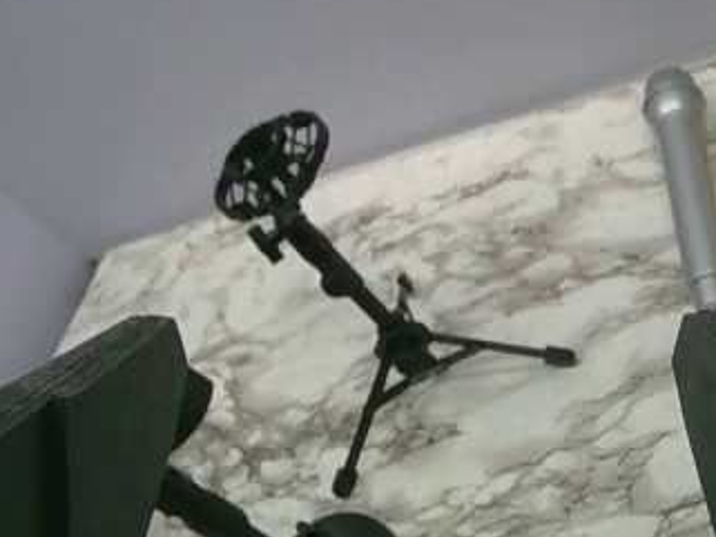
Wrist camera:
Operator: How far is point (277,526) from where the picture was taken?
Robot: It's 672mm away.
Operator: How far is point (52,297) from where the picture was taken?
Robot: It's 1100mm away.
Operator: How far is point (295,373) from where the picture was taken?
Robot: It's 771mm away.
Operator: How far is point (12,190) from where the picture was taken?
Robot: It's 1077mm away.
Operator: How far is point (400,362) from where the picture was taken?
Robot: It's 626mm away.
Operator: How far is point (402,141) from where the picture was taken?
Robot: It's 889mm away.
